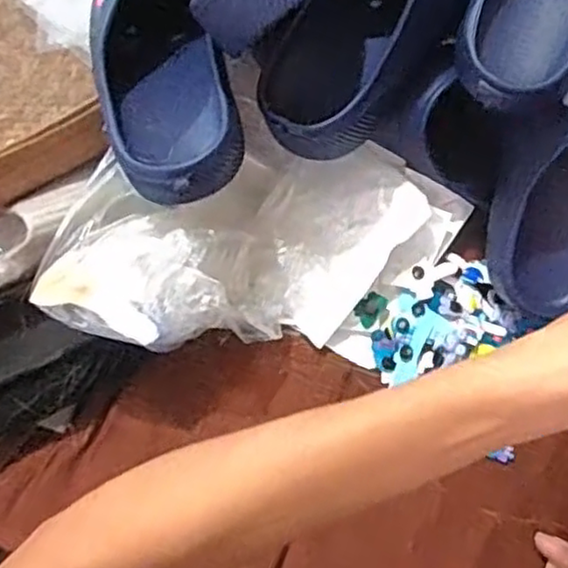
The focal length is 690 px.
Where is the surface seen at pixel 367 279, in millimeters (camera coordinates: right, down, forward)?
(67, -4, 550)

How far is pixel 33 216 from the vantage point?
55.6 centimetres

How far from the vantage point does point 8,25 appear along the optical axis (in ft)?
2.36

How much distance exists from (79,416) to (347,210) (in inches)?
10.06

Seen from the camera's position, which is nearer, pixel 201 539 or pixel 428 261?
pixel 201 539

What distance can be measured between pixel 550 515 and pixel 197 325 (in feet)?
0.93

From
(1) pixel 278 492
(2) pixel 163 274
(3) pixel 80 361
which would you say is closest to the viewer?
(1) pixel 278 492

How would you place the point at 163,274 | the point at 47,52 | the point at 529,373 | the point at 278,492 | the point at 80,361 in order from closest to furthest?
1. the point at 529,373
2. the point at 278,492
3. the point at 163,274
4. the point at 80,361
5. the point at 47,52

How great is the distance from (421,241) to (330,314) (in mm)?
95

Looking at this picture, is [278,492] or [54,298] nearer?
[278,492]

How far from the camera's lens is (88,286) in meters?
0.50

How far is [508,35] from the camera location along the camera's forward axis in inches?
16.87

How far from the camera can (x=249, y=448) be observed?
0.32 m

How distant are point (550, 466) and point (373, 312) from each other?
0.18 m

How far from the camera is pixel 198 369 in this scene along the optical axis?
22.57 inches

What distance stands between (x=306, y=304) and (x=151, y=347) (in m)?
0.14

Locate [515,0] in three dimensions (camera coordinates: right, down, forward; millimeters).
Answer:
(155, -191, 434)

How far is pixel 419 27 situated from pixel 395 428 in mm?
297

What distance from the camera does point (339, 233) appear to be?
559mm

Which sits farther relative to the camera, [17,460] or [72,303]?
[17,460]

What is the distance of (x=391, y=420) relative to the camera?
28.3 centimetres

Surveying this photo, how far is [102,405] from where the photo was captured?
1.856 ft

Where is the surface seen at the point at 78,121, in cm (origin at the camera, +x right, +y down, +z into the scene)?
(-15.5, -12.6, 54.6)
